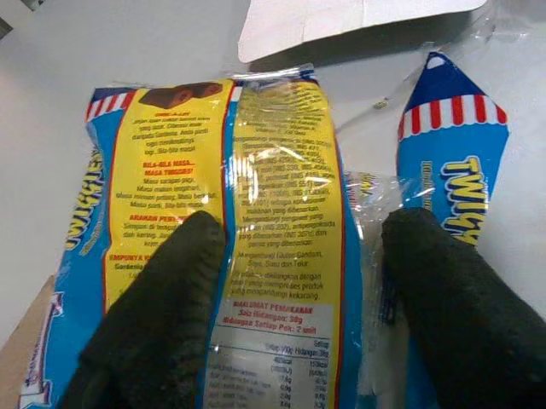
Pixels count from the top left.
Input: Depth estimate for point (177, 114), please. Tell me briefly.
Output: About 12.0 centimeters from the camera.
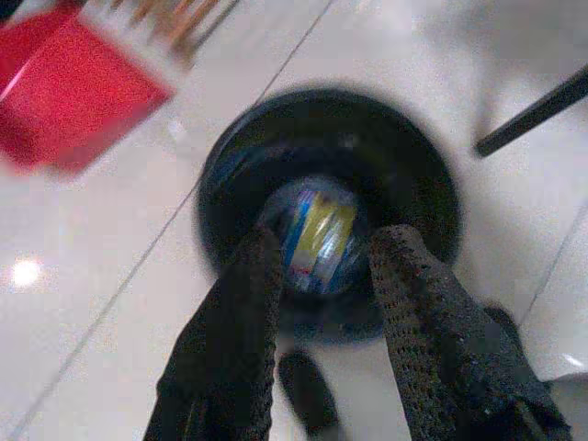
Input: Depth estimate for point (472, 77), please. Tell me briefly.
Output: About 62.7 centimeters from the camera.
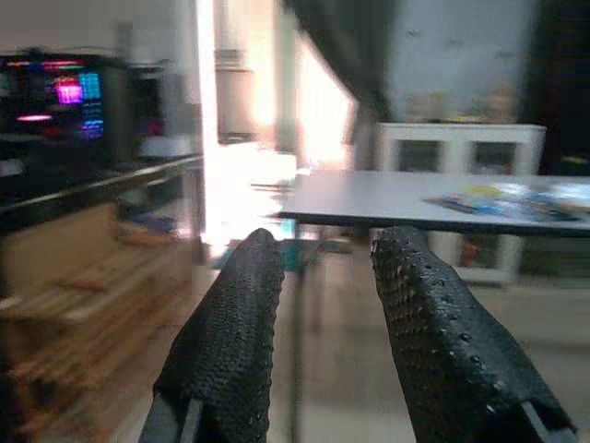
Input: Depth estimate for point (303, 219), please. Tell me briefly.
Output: About 83.1 centimeters from the camera.
